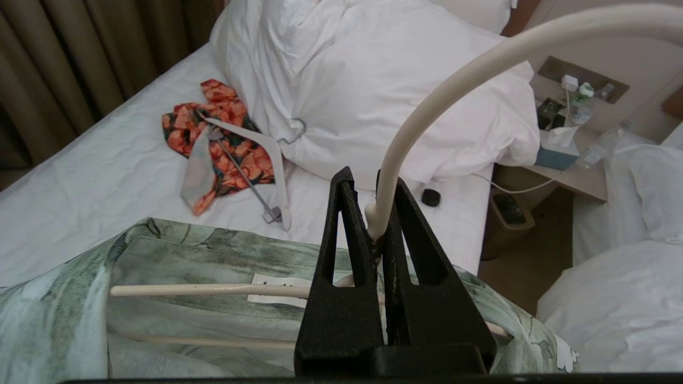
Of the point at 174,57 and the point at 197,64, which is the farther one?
the point at 174,57

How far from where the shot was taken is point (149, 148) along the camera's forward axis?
100.3cm

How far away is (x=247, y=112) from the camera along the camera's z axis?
1074mm

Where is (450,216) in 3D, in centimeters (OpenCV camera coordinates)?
(32.5, 6.7, 104.3)

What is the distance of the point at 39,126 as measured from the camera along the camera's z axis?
1.423 m

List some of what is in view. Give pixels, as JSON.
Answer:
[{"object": "wide white hanger", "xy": [278, 161]}]

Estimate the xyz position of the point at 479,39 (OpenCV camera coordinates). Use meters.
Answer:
(0.401, -0.452, 1.003)

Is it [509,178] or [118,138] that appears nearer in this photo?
[118,138]

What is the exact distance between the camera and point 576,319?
3.244 feet

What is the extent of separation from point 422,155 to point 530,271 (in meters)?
1.038

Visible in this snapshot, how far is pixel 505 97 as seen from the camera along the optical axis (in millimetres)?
1030

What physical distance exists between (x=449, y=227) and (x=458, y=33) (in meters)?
0.557

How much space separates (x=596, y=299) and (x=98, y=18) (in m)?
2.142

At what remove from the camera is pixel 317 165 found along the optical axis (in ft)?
3.245

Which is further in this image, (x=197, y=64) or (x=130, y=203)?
(x=197, y=64)

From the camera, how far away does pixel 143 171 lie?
0.954 m

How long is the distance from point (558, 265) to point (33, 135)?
237.1 cm

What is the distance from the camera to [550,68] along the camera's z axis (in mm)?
1462
